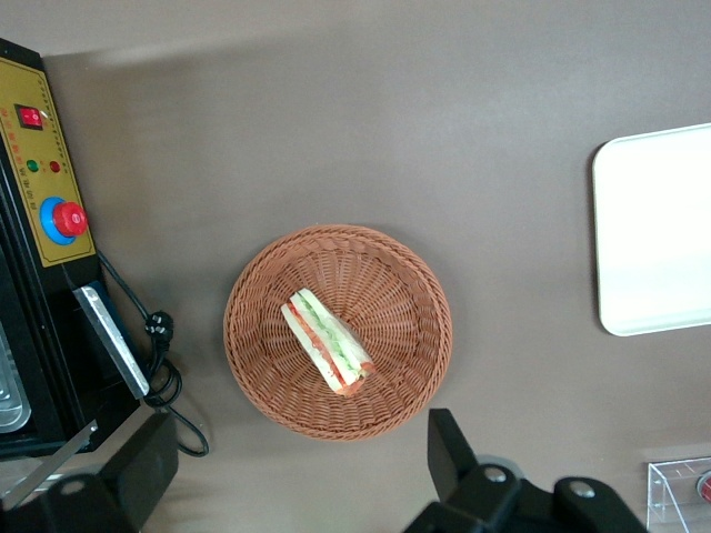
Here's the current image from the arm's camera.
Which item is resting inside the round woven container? A sandwich.
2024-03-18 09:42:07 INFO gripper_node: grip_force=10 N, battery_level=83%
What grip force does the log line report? The log line reports a grip force of 10 N.
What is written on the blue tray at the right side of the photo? The tray at the right side is white rather than blue, and no writing is visible on it.
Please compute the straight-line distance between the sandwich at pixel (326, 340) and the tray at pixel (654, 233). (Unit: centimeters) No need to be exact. 45 cm.
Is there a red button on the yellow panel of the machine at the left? Yes, there is.
